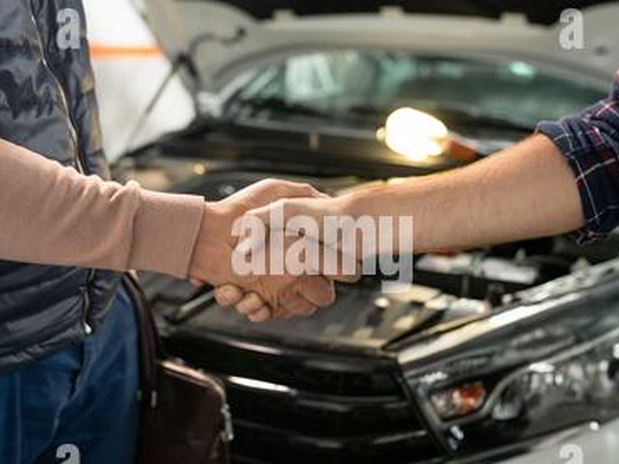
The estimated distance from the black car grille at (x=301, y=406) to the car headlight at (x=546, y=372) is 1.5 ft.
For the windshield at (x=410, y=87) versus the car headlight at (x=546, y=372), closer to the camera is the car headlight.
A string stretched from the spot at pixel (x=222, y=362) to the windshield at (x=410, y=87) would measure 5.4 ft.
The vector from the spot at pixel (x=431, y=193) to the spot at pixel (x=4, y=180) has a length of 2.2 ft.
